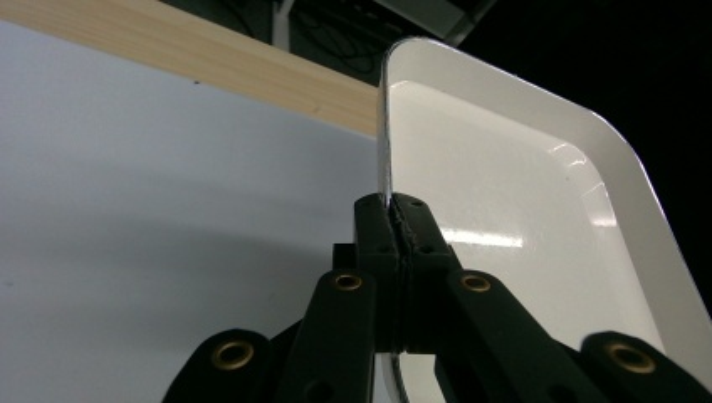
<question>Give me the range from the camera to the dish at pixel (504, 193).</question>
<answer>Around 18.9 cm.</answer>
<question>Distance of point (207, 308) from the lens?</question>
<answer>Approximately 17.8 cm.</answer>
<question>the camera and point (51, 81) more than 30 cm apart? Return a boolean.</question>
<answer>False</answer>
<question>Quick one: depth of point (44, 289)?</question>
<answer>Roughly 14.8 cm from the viewpoint.</answer>
